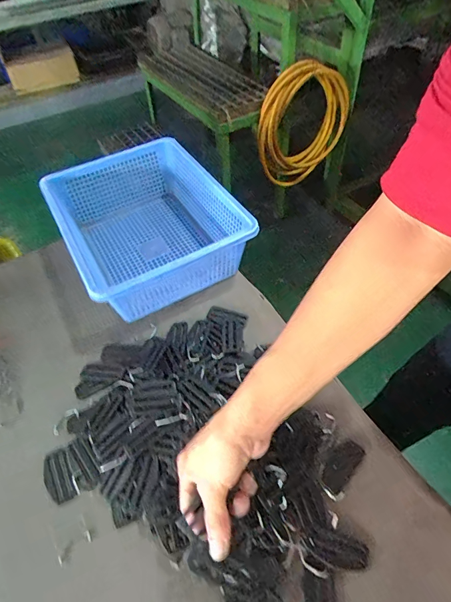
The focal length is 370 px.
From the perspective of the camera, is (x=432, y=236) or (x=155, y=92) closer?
(x=432, y=236)

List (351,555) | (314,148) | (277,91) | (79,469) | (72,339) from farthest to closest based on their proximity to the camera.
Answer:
(314,148) → (277,91) → (72,339) → (79,469) → (351,555)

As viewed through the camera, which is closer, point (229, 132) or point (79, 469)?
point (79, 469)

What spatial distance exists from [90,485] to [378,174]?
160.1 cm

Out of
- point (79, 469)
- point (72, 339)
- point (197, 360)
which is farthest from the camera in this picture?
point (72, 339)

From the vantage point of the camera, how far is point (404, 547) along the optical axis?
0.357m

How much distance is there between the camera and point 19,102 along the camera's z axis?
211.4 cm

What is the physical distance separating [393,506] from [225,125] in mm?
1180

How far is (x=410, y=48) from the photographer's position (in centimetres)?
140.0

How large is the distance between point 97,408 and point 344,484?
11.64 inches

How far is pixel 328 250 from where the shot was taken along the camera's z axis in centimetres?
163.2

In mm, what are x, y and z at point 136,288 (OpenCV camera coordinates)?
(-110, -16, 462)

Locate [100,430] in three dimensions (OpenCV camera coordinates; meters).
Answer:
(-0.146, 0.151, 0.433)

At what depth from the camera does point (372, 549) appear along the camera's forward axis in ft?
1.166

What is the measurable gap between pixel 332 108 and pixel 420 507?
135.9 centimetres

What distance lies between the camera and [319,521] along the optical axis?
0.369m

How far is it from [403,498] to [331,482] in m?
0.072

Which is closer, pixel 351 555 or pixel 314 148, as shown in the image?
pixel 351 555

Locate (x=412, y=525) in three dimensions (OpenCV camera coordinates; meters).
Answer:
(0.184, 0.221, 0.367)

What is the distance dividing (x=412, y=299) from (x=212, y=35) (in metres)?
2.472

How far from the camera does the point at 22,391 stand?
18.87 inches

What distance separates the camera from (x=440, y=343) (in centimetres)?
49.9

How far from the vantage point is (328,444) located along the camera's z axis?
1.372 ft
